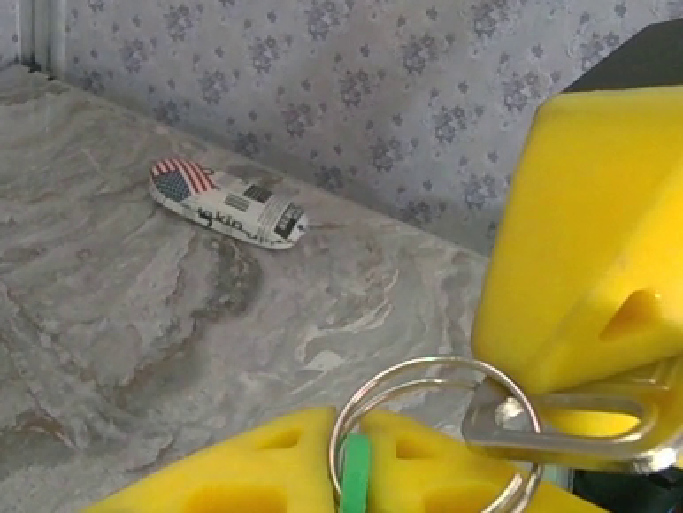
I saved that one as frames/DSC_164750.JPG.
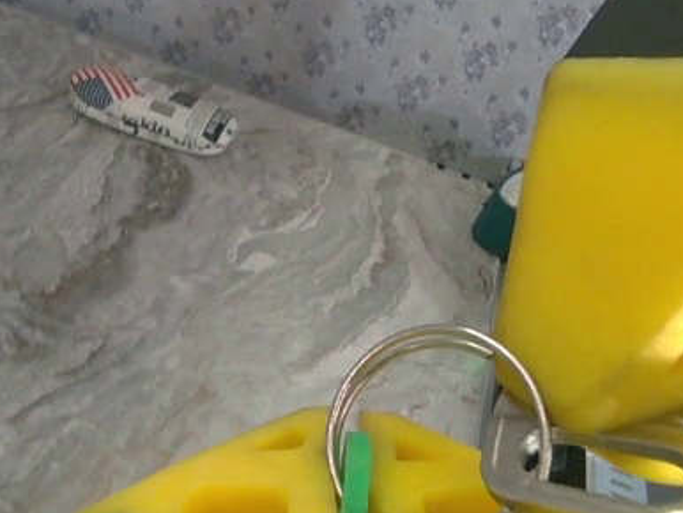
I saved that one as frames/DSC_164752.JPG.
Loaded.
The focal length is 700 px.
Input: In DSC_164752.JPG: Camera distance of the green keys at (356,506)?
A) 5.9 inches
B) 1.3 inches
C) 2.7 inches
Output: C)
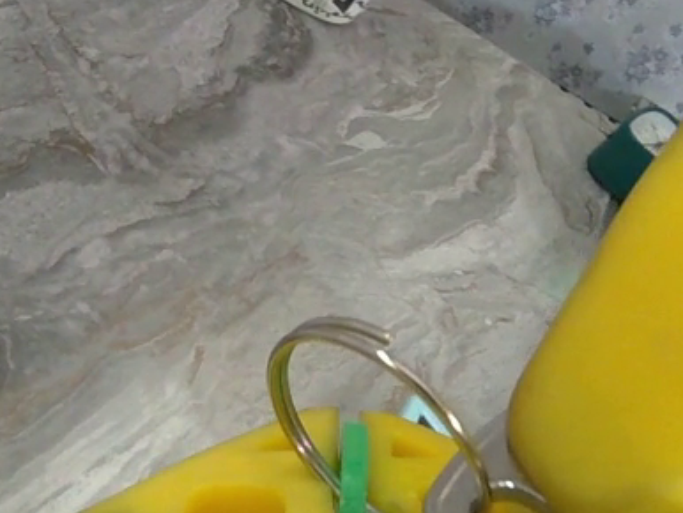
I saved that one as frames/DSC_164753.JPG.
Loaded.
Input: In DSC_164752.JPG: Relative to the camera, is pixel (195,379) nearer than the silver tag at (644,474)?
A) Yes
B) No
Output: B)
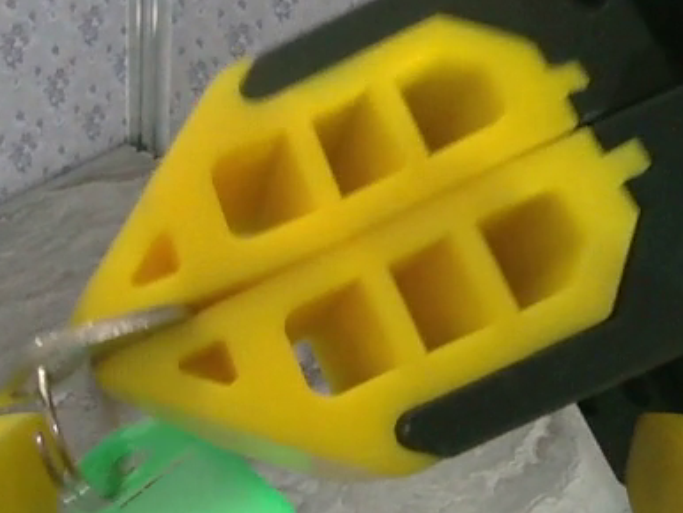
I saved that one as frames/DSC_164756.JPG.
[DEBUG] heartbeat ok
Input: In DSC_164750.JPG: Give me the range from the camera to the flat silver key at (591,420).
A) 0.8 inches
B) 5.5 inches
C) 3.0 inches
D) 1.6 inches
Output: C)
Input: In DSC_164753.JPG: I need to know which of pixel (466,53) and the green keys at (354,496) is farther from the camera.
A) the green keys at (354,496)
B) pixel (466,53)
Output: B)
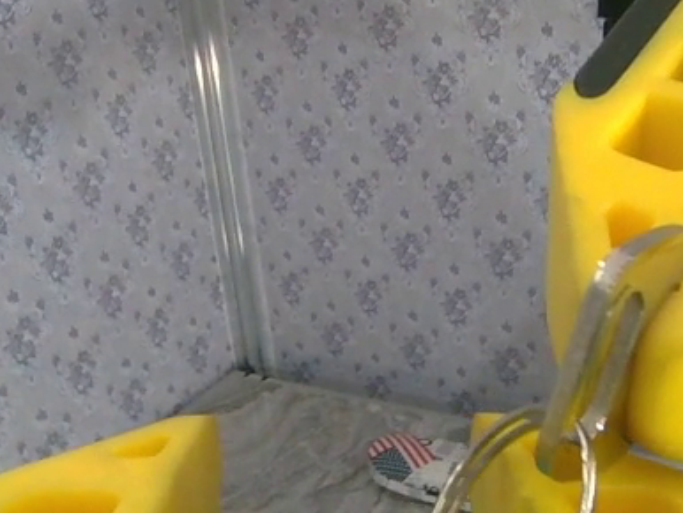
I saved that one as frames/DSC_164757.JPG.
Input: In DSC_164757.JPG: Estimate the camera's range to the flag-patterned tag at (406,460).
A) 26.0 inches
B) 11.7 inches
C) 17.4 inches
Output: A)
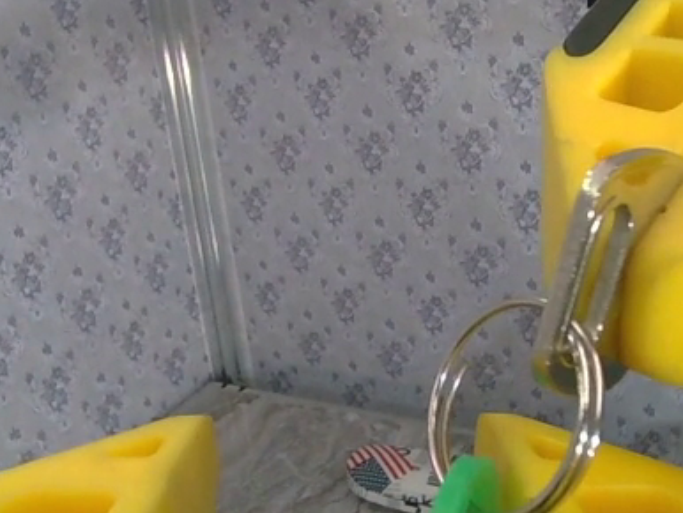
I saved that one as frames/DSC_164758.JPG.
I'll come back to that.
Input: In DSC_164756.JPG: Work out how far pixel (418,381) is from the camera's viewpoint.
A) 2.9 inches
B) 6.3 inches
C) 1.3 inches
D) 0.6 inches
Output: A)
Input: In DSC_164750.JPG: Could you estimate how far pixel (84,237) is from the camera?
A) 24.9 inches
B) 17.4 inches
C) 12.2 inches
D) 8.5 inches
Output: A)
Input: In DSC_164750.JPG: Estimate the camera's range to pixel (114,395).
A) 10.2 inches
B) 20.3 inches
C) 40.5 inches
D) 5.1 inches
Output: B)
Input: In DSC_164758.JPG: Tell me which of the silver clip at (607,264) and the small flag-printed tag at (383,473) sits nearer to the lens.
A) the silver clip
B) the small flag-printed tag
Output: A)
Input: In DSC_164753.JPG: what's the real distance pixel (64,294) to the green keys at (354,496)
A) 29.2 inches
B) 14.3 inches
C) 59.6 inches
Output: B)
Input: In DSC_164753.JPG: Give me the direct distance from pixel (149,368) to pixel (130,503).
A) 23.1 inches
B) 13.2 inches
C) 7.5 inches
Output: B)
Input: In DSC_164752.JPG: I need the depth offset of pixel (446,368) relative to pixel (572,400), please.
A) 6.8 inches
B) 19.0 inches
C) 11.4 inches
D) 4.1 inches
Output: B)
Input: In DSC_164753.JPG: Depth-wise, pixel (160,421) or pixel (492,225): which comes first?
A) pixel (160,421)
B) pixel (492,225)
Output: A)
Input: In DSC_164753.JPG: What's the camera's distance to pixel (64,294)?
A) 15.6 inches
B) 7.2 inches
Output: A)
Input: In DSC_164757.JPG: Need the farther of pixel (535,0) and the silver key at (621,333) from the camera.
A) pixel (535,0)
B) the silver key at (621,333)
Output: A)
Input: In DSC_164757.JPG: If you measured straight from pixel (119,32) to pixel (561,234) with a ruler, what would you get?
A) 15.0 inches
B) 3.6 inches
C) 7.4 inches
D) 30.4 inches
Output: D)
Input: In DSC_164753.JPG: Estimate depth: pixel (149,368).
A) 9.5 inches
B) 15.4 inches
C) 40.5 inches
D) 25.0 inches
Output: B)
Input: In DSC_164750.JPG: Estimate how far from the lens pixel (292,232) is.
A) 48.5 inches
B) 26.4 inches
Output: B)
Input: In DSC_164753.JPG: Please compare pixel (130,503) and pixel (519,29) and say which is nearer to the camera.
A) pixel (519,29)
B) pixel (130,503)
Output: B)
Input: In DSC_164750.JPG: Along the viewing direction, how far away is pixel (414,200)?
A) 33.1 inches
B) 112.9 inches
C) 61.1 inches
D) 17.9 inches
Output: A)
